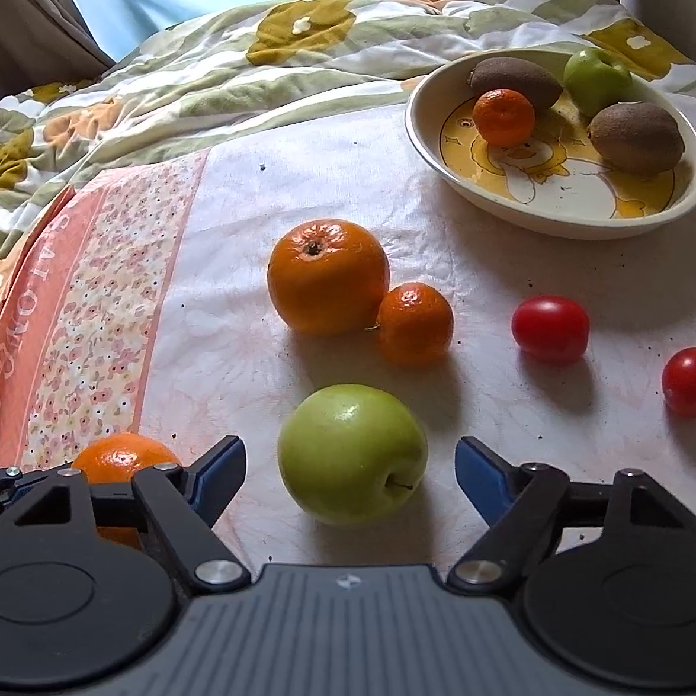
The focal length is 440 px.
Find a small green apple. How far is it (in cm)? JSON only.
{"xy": [352, 449], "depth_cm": 14.5}
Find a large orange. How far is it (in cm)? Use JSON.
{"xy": [329, 270], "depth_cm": 19.3}
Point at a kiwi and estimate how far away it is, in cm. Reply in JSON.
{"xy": [638, 137], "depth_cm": 19.6}
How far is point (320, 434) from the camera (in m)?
0.150
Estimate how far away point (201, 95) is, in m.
0.738
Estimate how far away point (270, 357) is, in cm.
22.7
